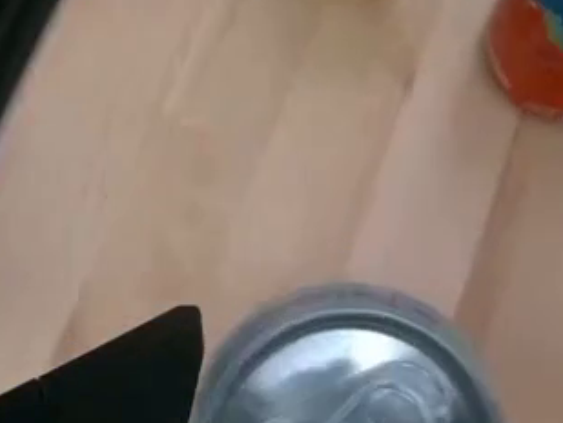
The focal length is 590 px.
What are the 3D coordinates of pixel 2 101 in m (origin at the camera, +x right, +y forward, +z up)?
(-0.111, 0.253, 0.044)

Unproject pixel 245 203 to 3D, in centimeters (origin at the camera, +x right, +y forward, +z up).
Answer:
(-1.3, 23.8, 0.3)

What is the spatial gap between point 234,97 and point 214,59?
1.9cm

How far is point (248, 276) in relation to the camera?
232mm

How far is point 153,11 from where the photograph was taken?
0.842 ft

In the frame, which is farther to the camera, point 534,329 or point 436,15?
point 436,15

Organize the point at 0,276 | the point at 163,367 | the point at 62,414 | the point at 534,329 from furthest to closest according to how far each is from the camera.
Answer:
the point at 0,276, the point at 534,329, the point at 163,367, the point at 62,414

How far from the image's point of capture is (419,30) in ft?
0.81

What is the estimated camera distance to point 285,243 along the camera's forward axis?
0.23m

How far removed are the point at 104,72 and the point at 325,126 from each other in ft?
0.31

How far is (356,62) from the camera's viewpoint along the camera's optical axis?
9.67 inches

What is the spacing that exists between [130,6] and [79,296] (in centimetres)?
12.1

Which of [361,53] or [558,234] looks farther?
[361,53]

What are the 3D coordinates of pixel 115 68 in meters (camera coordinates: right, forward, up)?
(-0.067, 0.253, 0.059)

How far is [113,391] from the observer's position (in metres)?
0.08

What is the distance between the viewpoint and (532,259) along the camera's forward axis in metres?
0.22

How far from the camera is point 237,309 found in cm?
23.0

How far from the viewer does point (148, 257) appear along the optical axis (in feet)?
0.78

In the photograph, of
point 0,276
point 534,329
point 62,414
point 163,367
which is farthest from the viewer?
point 0,276

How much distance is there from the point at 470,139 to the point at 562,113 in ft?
0.12

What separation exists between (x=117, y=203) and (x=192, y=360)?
0.493ft

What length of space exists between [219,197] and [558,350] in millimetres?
146
